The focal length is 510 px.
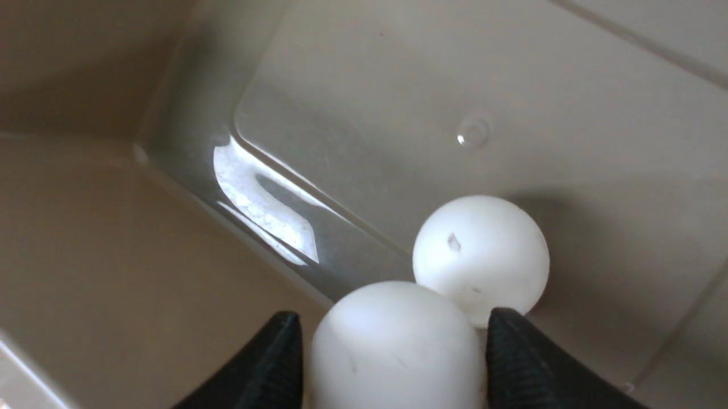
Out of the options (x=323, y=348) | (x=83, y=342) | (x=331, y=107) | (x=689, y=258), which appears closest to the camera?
(x=323, y=348)

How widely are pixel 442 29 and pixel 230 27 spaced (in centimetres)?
8.3

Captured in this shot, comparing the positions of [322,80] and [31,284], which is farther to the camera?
[322,80]

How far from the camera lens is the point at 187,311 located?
0.506 feet

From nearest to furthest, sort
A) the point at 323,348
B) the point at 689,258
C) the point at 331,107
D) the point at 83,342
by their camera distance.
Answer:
the point at 323,348
the point at 83,342
the point at 689,258
the point at 331,107

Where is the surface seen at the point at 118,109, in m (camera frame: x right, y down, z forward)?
(-0.098, -0.040, 0.198)

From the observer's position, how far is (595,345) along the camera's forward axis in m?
0.163

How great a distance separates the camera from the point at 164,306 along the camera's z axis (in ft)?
0.498

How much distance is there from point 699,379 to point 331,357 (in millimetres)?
119

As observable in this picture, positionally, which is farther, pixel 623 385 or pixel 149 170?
pixel 149 170

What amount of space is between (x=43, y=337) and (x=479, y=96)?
140mm

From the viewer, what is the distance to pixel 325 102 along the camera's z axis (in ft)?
0.611

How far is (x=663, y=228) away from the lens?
0.155 metres

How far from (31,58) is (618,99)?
0.188m

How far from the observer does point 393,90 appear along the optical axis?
0.178 m

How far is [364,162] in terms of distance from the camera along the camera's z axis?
18.2 centimetres

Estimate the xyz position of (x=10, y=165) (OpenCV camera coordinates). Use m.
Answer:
(-0.119, -0.016, 0.168)

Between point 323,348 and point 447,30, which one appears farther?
point 447,30

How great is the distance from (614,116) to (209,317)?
0.451 feet

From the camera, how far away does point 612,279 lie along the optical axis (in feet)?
0.526

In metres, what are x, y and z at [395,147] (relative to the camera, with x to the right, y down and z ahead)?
(0.007, -0.023, 0.179)

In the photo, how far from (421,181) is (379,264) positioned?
0.108 feet

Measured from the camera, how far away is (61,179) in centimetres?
17.6
